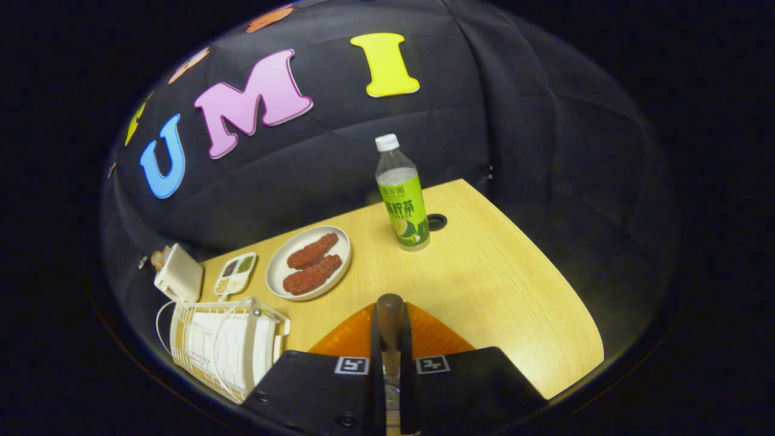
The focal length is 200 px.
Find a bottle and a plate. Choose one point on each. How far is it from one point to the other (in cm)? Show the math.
Bottle: at (396, 176), depth ≈ 25.1 cm
Plate: at (278, 270), depth ≈ 36.4 cm
Difference in the image plane ≈ 30.8 cm
Depth difference = 36.4 − 25.1 = 11.3 cm
Straight-line distance = √(difference in the image plane² + depth difference²) = √(30.8² + 11.3²) = 32.8 cm
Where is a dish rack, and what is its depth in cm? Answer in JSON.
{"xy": [249, 340], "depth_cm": 16.0}
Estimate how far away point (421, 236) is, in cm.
31.3
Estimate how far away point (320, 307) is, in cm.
27.8
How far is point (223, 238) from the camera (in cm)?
52.1
